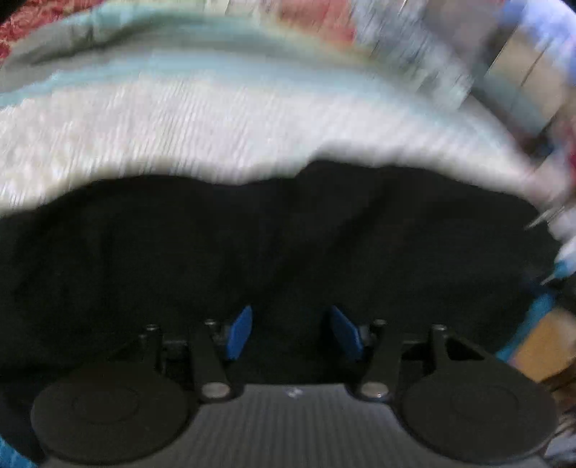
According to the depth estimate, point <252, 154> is 0.245 meters from the camera.
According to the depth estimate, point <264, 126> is 0.277 meters from the camera.
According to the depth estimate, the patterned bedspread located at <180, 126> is 0.238 meters from the camera.
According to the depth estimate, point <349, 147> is 0.297 meters from the camera.
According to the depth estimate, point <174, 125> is 0.236 meters from the camera.
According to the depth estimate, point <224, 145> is 0.240 meters from the camera.
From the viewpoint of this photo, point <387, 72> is 0.535 meters away.
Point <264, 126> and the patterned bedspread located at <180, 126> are 0.093 meters apart.
